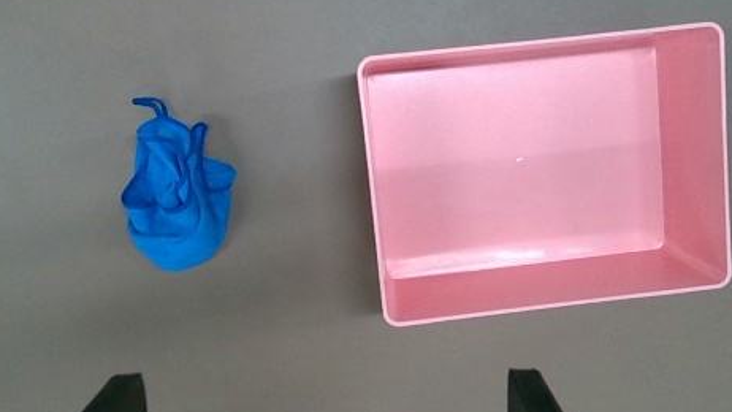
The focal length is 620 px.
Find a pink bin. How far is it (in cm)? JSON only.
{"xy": [549, 173], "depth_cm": 63.5}
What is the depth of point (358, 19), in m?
0.611
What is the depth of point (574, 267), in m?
0.631
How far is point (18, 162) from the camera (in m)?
0.619
